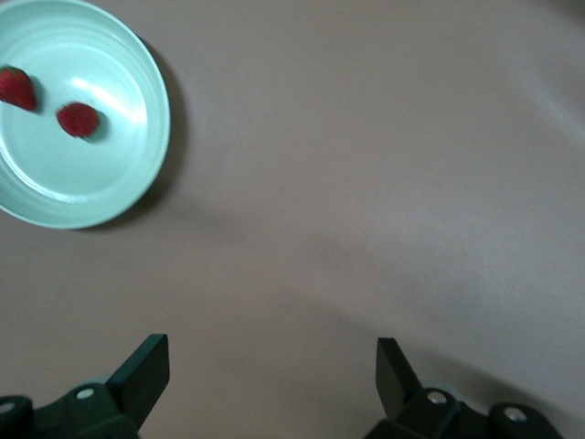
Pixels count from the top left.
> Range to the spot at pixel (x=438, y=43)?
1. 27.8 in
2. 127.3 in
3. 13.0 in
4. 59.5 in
3.
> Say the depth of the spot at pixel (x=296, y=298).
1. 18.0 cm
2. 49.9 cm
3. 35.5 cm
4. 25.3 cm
3.
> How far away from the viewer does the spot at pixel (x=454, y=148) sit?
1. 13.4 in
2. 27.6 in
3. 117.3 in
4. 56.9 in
1.
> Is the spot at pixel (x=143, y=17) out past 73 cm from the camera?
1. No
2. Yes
1.
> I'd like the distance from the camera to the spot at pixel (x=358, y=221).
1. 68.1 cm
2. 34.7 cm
2.
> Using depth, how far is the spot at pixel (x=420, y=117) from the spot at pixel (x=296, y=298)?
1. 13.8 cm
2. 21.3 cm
2.
